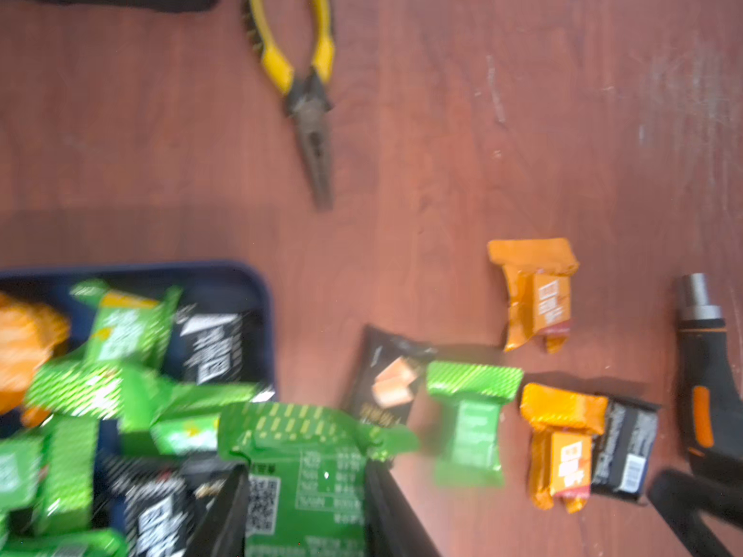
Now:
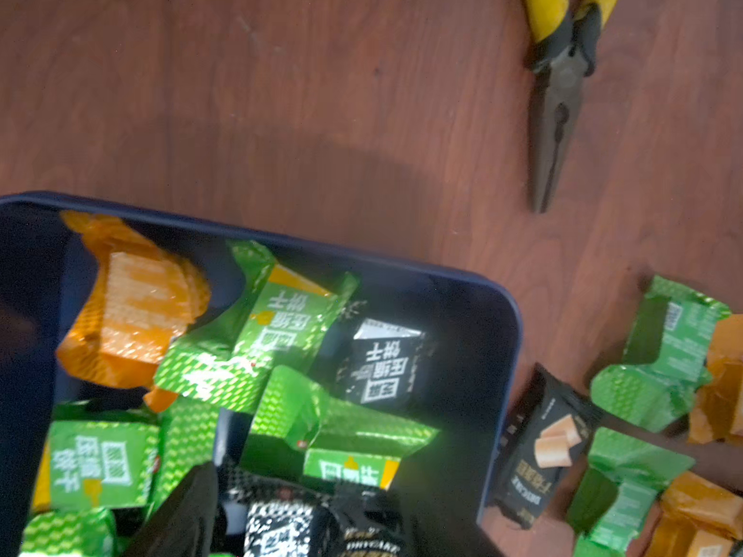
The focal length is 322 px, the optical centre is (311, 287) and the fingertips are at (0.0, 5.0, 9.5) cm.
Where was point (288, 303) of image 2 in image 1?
[122, 318]
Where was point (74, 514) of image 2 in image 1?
out of view
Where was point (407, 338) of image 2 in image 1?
[225, 323]
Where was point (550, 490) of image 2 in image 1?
[402, 425]
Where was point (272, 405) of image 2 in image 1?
[127, 401]
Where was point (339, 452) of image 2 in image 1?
[182, 423]
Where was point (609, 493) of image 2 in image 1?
[454, 416]
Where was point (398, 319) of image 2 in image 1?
[220, 311]
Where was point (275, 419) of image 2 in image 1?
[136, 414]
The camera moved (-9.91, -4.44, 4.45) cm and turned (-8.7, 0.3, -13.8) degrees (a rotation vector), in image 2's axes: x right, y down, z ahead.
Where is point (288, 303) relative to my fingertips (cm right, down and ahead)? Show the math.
Same point in image 1: (122, 318)
Lens distortion: small
Corrected for the turn = (122, 318) rotated by (8.7, -0.3, 13.8) degrees = (122, 223)
Disparity in x = 122 − 288 = -166 px
Pixels from centre = 122 − 311 = -189 px
Depth = (focal length × move right − pixels from centre × move ahead) ÷ disparity = (322 × (-9.91) − (-189) × 4.45) ÷ (-166) = (-3191.02 − (-841.05)) ÷ (-166) = -2349.97 ÷ (-166) = 14.2 cm
Right of the camera = (x − centre x) × depth ÷ focal length = (288 − 311) × 14.2 ÷ 322 = -1.0 cm
Down from the camera = (y − centre y) × depth ÷ focal length = (303 − 287) × 14.2 ÷ 322 = 0.7 cm
From the fingertips = (right, down, depth) − fingertips = (-1.0, 0.7, 14.2) − (0.0, 5.0, 9.5) = (-1.0, -4.3, 4.7) cm
If I closed now, would that point be between the fingertips? no
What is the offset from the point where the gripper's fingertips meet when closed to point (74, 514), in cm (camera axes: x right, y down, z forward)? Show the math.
Same point in image 1: out of view, so can't triangulate
Depth by eye ≈ 12.8 cm
Right of the camera ≈ -9.5 cm
Down from the camera ≈ 8.5 cm
From the fingertips = (right, down, depth) − fingertips = (-9.5, 8.5, 12.8) − (0.0, 5.0, 9.5) = (-9.5, 3.5, 3.3) cm
If I closed now, would that point be between the fingertips? no
